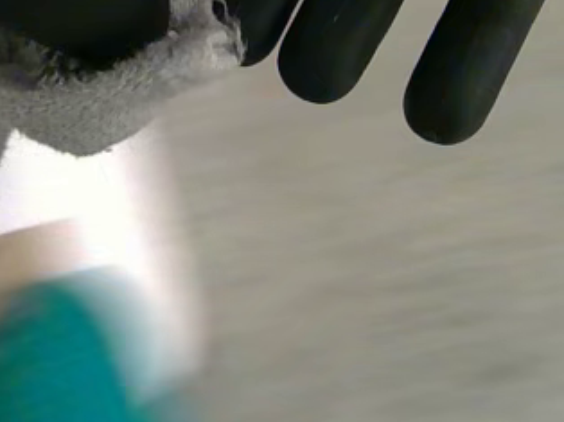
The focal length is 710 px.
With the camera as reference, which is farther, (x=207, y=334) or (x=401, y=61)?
(x=207, y=334)

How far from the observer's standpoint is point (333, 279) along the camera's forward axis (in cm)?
62.7

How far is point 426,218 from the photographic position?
59.7cm

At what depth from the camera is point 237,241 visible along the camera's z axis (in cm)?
63.0

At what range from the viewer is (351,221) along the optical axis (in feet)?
1.994

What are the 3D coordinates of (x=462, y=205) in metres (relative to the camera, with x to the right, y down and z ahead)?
(0.146, -0.006, 0.589)

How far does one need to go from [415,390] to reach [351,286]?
109 millimetres

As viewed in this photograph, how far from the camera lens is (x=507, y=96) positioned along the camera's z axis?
556 mm

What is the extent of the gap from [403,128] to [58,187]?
273 mm

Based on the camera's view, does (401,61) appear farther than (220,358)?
No

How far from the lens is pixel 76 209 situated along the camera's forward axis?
20.18 inches

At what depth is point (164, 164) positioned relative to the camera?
0.618 metres

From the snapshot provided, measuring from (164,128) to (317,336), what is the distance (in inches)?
8.94

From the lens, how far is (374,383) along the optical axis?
2.135 feet

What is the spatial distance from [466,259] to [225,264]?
0.205 metres

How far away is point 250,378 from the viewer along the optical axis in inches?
26.35

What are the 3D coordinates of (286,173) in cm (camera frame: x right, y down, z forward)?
(0.3, -3.3, 60.3)

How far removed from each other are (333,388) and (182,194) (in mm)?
219

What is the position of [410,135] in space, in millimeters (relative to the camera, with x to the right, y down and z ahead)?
(103, -62, 577)

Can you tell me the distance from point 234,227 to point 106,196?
0.117 m
